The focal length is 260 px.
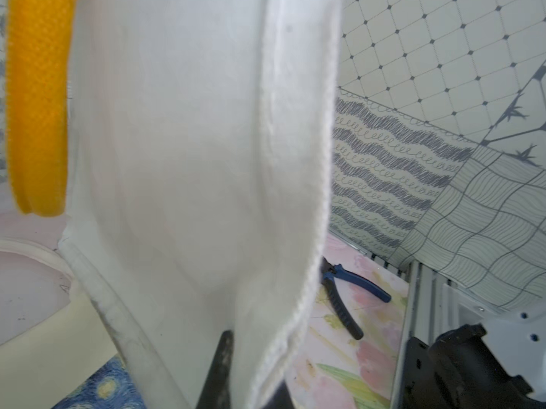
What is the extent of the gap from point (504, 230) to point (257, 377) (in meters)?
0.62

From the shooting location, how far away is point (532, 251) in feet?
1.70

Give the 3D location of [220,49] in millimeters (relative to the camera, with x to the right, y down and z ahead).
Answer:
(-13, -35, 60)

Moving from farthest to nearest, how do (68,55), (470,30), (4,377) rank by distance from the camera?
(470,30) > (4,377) > (68,55)

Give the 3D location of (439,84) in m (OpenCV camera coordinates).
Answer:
(0.282, -0.193, 0.475)

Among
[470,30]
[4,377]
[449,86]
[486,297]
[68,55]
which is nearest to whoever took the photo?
[68,55]

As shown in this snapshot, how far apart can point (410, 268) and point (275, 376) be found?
62.5cm

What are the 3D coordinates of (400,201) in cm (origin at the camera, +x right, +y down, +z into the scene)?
(26.9, -0.7, 59.1)

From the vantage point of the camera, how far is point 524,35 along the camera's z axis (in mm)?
405

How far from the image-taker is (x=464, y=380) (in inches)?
11.03

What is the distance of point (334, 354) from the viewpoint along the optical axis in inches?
15.62

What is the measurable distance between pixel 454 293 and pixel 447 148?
0.28 m

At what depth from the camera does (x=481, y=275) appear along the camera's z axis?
576 millimetres

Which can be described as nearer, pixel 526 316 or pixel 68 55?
pixel 68 55

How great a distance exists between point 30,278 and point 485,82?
2.437 ft

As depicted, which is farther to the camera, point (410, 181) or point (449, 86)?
point (410, 181)

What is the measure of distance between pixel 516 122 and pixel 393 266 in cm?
34.7

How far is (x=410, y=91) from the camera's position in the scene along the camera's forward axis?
499 mm

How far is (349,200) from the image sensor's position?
2.127ft

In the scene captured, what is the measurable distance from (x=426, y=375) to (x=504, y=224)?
1.108 ft

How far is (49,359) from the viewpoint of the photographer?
0.27 metres

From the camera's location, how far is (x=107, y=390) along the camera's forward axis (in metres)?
0.27

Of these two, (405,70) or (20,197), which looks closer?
(20,197)
